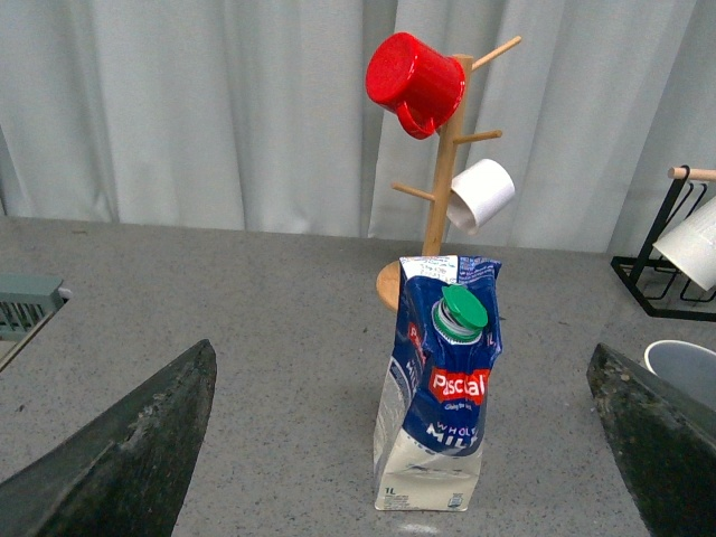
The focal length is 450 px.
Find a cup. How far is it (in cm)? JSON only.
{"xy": [483, 189], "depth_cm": 51.4}
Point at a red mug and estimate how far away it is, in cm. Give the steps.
Position in the image: (416, 83)
Edges: (379, 47), (451, 114)
Size in pixels = sqrt((451 - 379)^2 + (114 - 47)^2) = 98 px
Real size ≈ 9.2 cm
Distance from the camera = focal length * real size / size in pixels = 450 * 9.2 / 98 = 42.2 cm
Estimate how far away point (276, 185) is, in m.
0.68
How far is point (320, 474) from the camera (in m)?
0.38
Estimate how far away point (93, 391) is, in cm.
43.5
